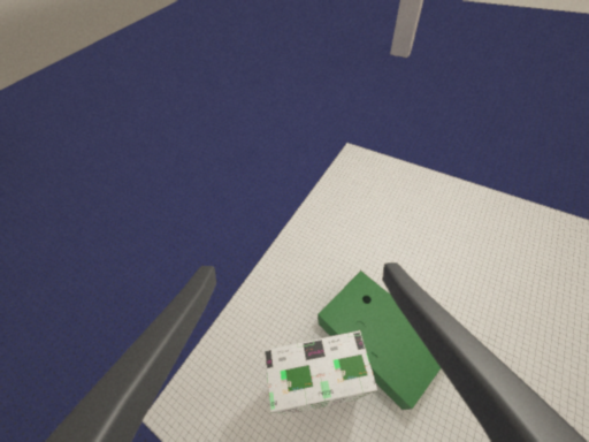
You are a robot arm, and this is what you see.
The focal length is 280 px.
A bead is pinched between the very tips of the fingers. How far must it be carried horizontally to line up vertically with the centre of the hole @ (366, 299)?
17.3 centimeters
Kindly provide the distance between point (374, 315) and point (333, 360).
22.1 centimeters
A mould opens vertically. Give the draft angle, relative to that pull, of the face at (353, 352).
90 deg
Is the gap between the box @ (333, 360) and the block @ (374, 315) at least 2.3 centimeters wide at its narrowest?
No
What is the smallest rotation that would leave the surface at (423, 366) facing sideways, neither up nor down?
90 deg
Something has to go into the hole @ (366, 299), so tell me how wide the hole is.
1.8 centimeters
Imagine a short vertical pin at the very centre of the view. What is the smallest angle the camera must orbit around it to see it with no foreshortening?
55 deg
